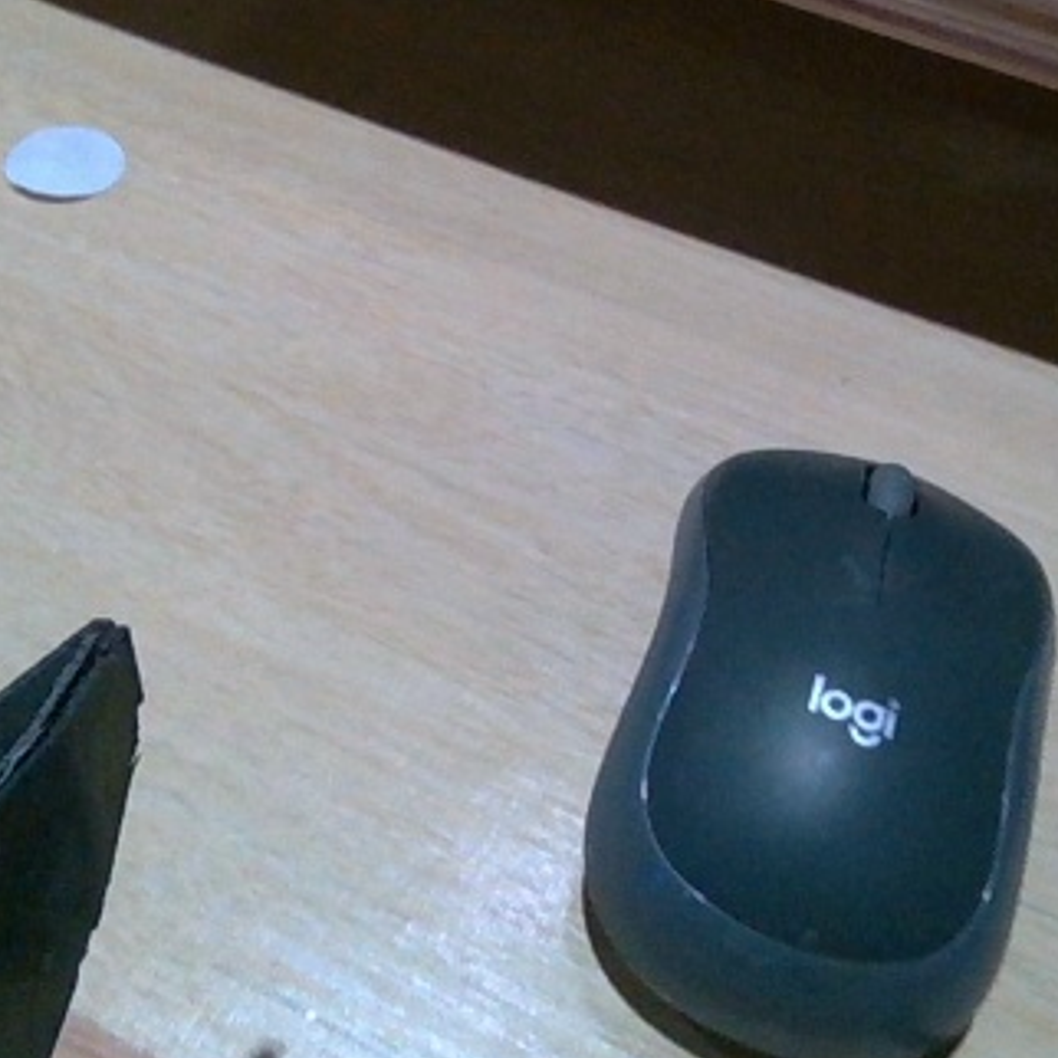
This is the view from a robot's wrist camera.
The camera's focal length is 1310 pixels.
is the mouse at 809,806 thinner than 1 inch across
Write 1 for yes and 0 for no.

0

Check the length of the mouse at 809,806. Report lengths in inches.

3.4 inches

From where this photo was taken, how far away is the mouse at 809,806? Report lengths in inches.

6.3 inches

